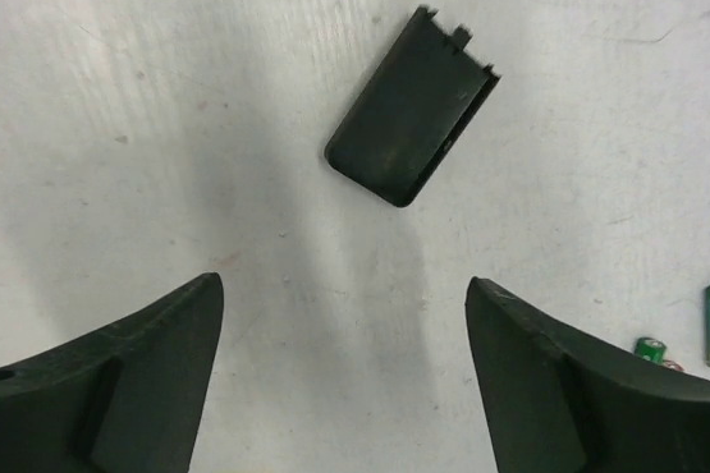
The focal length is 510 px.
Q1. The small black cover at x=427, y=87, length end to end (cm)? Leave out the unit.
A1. 6.1

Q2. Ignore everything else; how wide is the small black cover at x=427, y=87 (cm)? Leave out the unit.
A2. 3.5

